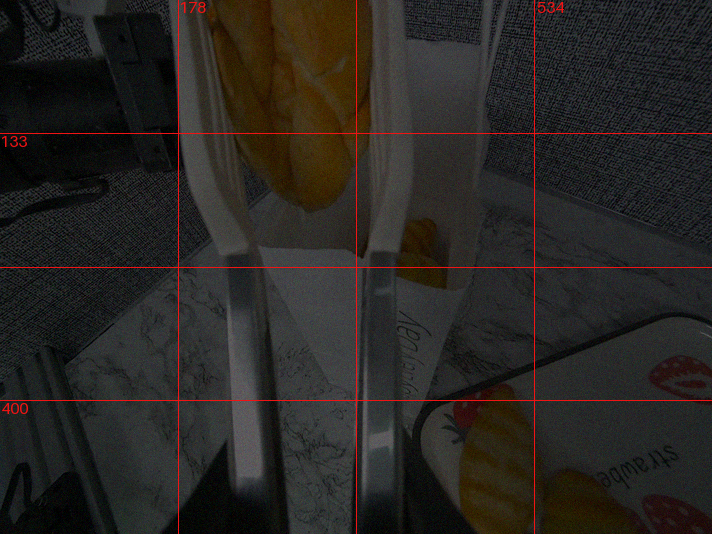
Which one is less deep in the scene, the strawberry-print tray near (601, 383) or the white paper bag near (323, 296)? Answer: white paper bag
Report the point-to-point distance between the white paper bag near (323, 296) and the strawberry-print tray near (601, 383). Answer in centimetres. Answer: 34.3
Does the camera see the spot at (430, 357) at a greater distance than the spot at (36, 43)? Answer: no
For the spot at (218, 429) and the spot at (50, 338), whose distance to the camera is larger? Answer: spot at (50, 338)
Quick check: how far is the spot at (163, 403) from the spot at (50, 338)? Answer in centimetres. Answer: 26.4
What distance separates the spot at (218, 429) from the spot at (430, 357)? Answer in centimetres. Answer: 30.7
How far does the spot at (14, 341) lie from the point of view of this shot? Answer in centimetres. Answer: 40.9
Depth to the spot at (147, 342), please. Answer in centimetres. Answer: 43.5
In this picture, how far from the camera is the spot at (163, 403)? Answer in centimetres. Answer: 38.5
